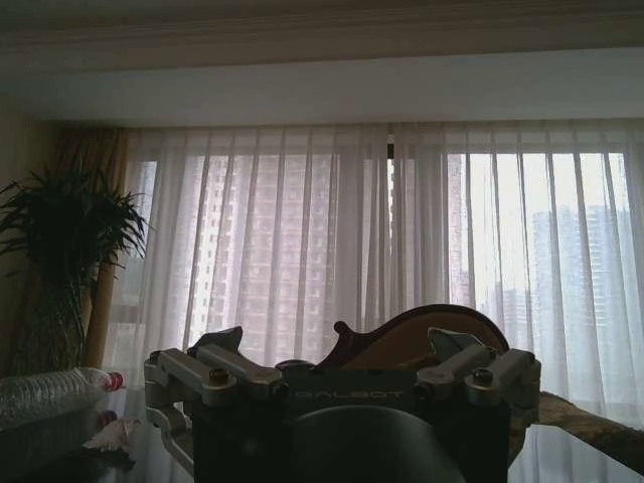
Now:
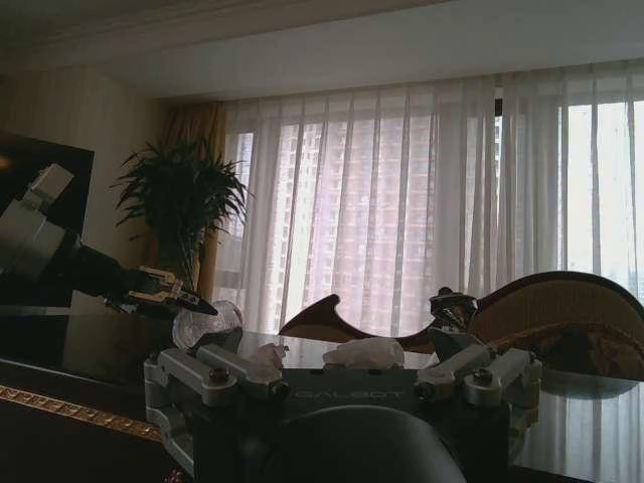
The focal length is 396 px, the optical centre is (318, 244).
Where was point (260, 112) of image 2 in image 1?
[164, 142]
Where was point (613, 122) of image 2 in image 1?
[482, 170]
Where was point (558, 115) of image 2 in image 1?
[440, 161]
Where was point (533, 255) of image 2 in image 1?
[421, 287]
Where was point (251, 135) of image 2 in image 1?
[154, 164]
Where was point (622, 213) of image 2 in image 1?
[491, 250]
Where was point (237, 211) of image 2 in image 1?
[136, 245]
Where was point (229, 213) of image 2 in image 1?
[127, 247]
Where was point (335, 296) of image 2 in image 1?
[235, 332]
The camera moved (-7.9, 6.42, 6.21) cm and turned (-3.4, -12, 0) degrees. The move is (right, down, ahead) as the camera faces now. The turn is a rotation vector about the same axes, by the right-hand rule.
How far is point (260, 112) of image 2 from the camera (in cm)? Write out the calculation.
In image 1: (164, 142)
Lens distortion: small
With the camera's turn undone = (164, 142) rotated by (3.4, 12, 0) degrees = (252, 123)
Parallax in y = 123 - 112 = 11 px
Pixels from centre = 123 - 244 = -121 px
Depth = (focal length × move down - pixels from centre × move ahead) / parallax = (396 × 6.42 - (-121) × 6.21) / 11 = (2542.32 - (-751.41)) / 11 = 3293.73 / 11 = 299.4 cm
